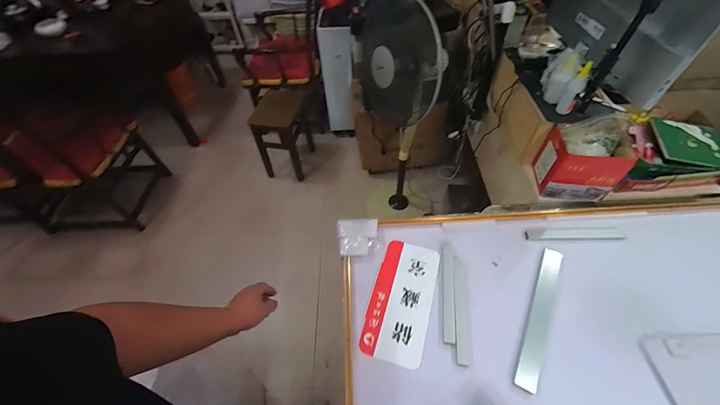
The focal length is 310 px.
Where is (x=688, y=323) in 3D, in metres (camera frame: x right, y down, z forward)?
(0.741, 0.273, 0.691)

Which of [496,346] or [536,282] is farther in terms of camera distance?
[536,282]

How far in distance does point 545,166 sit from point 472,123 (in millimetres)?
623

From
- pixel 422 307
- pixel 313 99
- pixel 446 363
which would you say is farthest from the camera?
pixel 313 99

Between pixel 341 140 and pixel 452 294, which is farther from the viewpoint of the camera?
pixel 341 140

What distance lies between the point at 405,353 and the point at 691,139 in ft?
3.32

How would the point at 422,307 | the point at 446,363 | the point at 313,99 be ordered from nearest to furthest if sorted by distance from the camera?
the point at 446,363
the point at 422,307
the point at 313,99

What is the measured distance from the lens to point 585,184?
2.901ft

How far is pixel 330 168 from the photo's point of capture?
2199 millimetres

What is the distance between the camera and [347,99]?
80.60 inches

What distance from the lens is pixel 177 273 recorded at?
6.520 ft

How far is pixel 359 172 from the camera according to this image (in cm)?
212.5

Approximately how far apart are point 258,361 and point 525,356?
114.6 centimetres

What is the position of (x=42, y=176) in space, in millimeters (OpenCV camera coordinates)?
(-1803, -146, 1741)

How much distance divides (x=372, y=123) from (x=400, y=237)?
108.9 cm

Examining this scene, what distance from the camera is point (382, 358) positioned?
680 mm

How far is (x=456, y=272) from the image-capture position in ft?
2.58

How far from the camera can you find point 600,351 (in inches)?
26.40

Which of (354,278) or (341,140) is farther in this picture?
(341,140)

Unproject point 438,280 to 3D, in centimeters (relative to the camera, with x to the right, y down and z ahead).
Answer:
(20.0, 19.8, 78.0)

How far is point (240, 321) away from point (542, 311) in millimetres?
675

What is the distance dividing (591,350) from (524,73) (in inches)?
34.77

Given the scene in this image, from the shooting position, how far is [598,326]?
706mm
